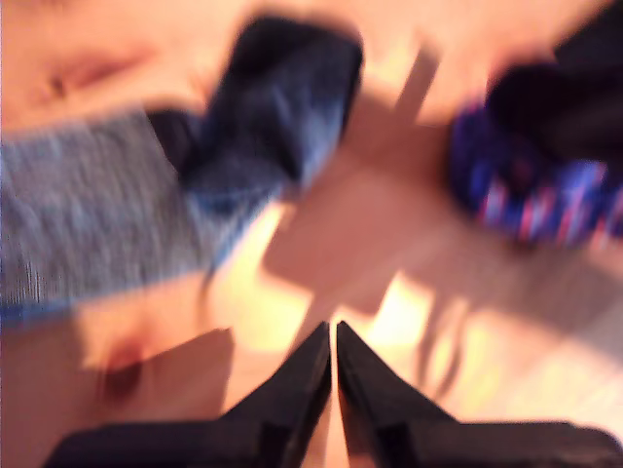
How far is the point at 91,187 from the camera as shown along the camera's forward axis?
0.203 m

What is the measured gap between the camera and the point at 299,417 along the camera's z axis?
0.080 metres

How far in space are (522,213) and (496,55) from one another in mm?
101

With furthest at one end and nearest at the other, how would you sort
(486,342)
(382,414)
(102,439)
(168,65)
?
(486,342) > (168,65) > (382,414) > (102,439)

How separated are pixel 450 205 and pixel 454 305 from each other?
0.183ft

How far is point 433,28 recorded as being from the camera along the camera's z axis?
9.86 inches

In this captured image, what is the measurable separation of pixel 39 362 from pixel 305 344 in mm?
146

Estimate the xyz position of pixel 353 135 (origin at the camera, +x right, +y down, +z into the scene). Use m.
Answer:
(0.017, -0.058, 0.235)

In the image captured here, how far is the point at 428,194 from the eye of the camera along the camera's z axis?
24.3cm

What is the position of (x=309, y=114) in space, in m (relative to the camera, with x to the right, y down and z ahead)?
(-0.006, -0.057, 0.198)

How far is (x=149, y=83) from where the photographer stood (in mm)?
212

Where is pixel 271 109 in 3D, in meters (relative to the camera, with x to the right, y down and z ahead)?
(-0.023, -0.060, 0.197)

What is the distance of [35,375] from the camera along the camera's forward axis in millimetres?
192

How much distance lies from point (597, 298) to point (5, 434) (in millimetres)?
313

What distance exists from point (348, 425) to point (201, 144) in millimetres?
145

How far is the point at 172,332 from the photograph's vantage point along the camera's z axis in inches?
8.15

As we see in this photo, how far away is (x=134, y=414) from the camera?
200 mm

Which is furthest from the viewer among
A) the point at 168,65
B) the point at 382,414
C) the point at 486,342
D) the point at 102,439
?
the point at 486,342

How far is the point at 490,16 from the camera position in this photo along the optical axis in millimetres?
260

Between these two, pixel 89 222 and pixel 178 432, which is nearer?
pixel 178 432

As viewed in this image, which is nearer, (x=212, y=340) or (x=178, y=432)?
(x=178, y=432)

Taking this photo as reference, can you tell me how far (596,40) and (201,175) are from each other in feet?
0.499

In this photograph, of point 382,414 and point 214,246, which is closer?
point 382,414
